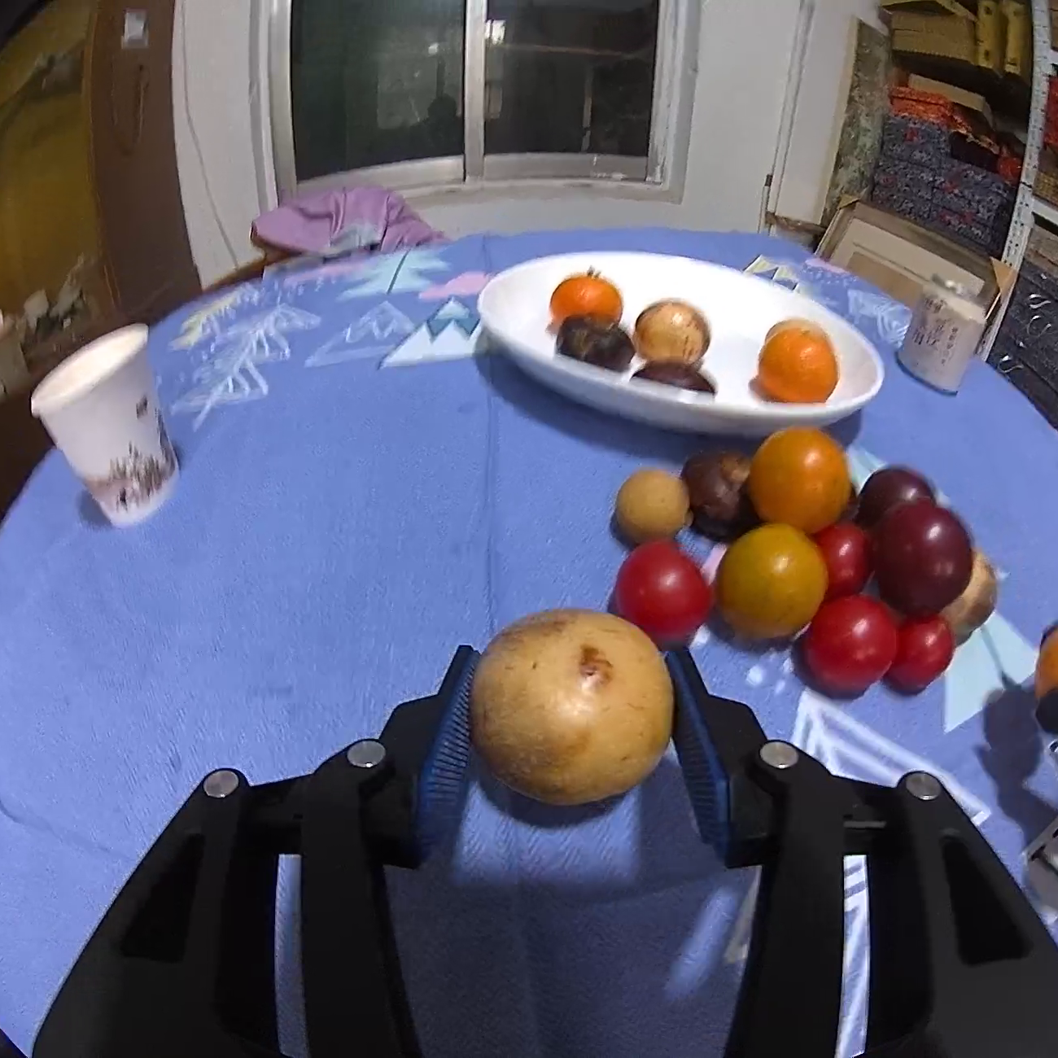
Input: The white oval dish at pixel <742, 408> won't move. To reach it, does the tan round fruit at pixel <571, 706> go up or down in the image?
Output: Up
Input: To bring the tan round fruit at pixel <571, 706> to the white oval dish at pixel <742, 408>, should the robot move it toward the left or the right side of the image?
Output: Right
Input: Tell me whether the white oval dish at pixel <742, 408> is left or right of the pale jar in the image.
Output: Left
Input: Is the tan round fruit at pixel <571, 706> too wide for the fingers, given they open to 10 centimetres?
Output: No
